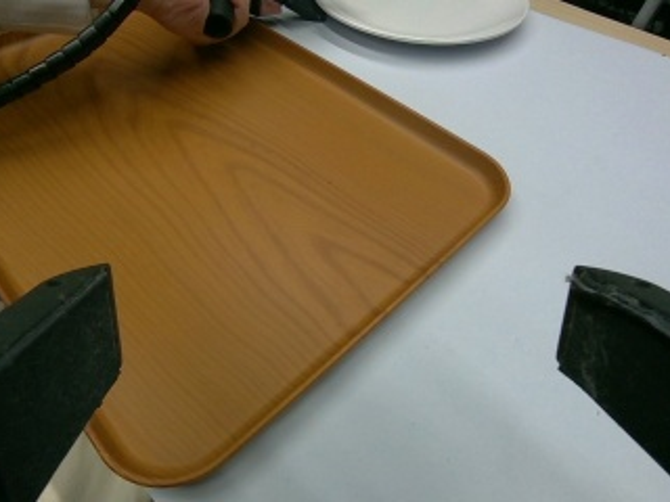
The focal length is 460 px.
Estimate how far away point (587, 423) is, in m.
0.197
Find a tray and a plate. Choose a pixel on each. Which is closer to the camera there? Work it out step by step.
Tray: at (214, 168), depth ≈ 28.8 cm
Plate: at (415, 21), depth ≈ 42.0 cm
Comparison: 28.8 < 42.0
Closer to the camera: tray
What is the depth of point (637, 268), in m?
0.250
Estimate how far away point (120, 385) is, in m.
0.201
